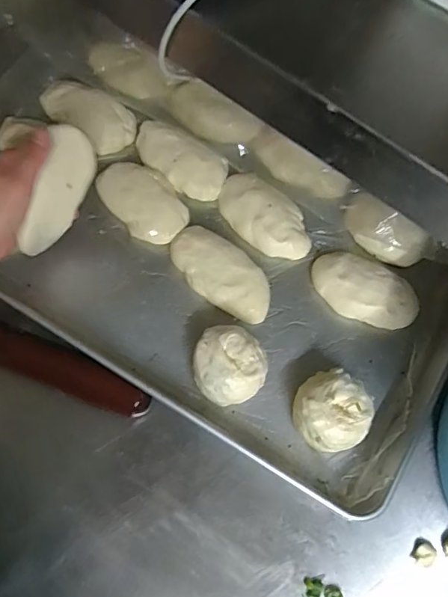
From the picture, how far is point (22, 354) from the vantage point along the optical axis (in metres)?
0.47

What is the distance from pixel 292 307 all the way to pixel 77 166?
0.880ft

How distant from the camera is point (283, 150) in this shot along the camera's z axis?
22.69 inches

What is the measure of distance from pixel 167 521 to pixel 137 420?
103 millimetres

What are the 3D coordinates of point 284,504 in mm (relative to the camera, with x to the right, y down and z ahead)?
(60, 204, 450)

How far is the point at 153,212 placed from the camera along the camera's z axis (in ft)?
1.76

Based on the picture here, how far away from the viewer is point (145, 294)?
20.72 inches

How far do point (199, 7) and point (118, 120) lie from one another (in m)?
0.33

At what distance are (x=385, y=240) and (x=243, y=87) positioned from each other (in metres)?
0.30

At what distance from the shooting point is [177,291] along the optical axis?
0.53 metres

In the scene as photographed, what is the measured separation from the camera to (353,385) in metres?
0.45

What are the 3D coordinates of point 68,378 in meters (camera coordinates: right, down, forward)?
(-0.157, 0.082, 0.465)

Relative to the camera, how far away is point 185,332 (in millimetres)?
515

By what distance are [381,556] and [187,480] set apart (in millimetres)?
206

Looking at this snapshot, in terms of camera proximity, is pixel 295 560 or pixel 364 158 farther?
pixel 295 560

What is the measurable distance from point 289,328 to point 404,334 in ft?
0.42

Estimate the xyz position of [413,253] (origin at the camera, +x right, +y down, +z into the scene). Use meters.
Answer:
(0.216, -0.049, 0.549)

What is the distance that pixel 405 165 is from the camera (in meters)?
0.26

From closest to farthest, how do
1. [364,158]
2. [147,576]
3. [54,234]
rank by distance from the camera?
[364,158]
[147,576]
[54,234]

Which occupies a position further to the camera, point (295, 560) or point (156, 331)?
point (156, 331)

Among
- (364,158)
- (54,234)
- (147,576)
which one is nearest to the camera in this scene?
(364,158)

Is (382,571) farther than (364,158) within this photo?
Yes

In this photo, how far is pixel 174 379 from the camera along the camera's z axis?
0.49 meters
